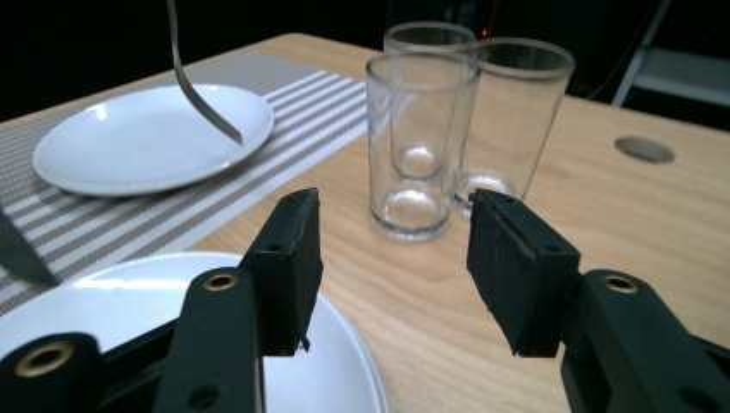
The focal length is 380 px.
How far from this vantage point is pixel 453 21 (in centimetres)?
166.5

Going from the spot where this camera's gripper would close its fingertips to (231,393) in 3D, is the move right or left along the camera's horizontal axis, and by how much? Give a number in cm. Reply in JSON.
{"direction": "left", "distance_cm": 2.5}

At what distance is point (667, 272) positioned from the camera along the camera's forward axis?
0.23 meters

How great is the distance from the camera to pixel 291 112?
408 mm

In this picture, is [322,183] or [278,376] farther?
[322,183]

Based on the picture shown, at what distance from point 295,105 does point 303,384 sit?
1.052 ft

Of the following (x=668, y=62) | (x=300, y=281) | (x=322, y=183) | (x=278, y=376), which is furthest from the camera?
(x=668, y=62)

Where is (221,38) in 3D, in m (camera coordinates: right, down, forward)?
(-0.489, -0.576, 1.276)

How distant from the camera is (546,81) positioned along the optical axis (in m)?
0.20

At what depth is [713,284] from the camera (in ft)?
0.74

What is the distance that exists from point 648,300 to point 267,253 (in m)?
0.07

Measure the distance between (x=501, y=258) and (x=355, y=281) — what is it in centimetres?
15.2

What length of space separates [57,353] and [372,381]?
12.6cm

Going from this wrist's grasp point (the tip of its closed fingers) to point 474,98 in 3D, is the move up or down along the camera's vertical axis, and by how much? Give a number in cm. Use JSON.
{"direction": "up", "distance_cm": 6.5}

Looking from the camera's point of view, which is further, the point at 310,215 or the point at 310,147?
the point at 310,147

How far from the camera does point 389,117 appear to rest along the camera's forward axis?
0.20 metres

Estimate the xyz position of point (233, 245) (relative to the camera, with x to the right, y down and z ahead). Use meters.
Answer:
(-0.088, 0.026, 0.252)

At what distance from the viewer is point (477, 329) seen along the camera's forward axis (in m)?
0.20

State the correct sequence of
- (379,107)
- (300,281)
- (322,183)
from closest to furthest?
1. (300,281)
2. (379,107)
3. (322,183)

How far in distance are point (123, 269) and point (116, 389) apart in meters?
0.17

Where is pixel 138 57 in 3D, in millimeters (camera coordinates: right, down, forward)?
(-669, -442, 1103)

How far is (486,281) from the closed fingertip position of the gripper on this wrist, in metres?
0.03

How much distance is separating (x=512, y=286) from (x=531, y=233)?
0.01 meters

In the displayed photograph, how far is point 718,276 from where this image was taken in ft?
0.76

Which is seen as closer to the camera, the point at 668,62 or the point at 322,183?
the point at 322,183

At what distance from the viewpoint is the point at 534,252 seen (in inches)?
2.87

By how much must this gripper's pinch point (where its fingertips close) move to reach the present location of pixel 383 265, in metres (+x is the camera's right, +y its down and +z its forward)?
(0.003, 0.031, 0.126)
